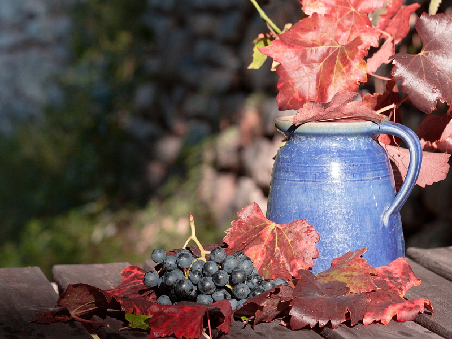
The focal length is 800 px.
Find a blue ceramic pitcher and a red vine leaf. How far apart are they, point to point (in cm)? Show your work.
Blue ceramic pitcher: at (342, 187), depth ≈ 87.4 cm
Red vine leaf: at (316, 62), depth ≈ 92.7 cm
Gap in the image plane ≈ 14.5 cm
Depth gap = 92.7 - 87.4 = 5.3 cm
Straight-line distance = √(gap in the image plane² + depth gap²) = √(14.5² + 5.3²) = 15.4 cm
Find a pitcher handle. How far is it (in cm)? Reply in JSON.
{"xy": [411, 166], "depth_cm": 88.0}
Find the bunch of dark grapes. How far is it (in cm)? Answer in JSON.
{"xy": [207, 278], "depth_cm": 79.7}
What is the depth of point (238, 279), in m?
0.796
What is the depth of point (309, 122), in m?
0.886
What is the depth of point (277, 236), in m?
0.871
